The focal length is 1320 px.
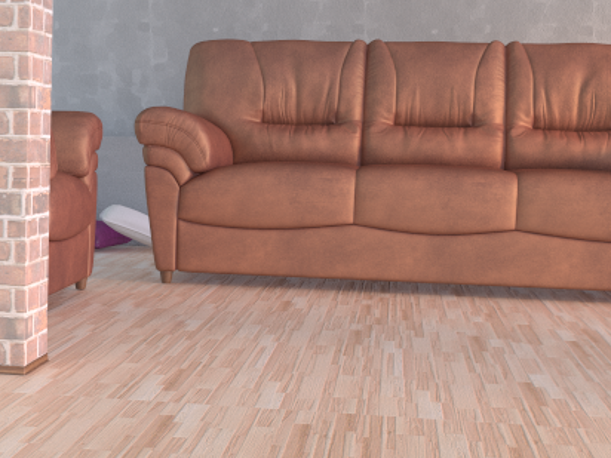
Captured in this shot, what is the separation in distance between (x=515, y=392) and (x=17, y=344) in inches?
44.3

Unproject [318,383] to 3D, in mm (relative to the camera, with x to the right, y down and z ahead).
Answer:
(27, 351, 3006)

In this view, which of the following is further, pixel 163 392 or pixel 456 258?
pixel 456 258

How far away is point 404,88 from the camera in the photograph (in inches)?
214

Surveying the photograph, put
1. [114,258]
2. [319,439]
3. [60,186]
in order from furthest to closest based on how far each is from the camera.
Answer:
[114,258], [60,186], [319,439]

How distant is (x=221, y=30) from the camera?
256 inches

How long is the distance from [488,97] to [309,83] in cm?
72

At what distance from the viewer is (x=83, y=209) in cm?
430

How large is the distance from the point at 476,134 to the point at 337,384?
2525mm

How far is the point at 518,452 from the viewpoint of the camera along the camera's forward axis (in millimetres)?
2424

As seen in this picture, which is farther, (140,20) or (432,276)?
(140,20)

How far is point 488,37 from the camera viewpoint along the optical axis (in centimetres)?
642

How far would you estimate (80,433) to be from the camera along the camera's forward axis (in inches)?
94.0

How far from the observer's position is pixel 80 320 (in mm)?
3817

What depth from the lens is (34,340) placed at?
301 cm

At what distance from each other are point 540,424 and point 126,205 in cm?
400

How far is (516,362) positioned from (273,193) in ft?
5.12

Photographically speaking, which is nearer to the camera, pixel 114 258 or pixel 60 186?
pixel 60 186

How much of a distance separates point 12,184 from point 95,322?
38.3 inches

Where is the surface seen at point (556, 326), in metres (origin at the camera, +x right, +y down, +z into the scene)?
(0.76, 0.30, 4.12)

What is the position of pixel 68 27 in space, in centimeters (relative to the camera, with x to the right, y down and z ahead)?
(-118, -101, 655)

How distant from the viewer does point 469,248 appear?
4.75 m

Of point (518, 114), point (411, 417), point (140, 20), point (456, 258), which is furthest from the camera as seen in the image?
point (140, 20)
